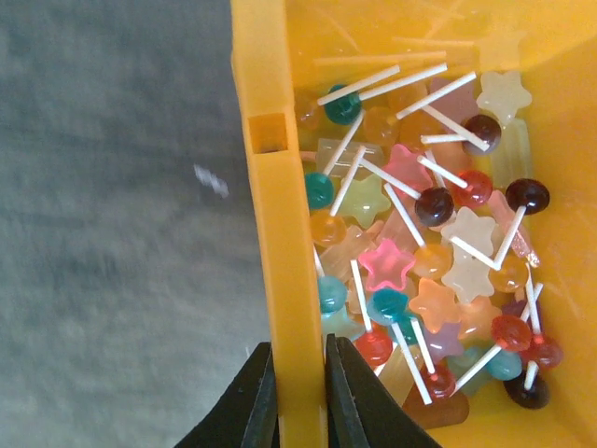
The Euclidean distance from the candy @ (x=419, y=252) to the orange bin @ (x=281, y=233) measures 8.8 centimeters.
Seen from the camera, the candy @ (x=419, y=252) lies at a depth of 14.5 centimeters.
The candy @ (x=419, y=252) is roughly 1.5 centimeters across.
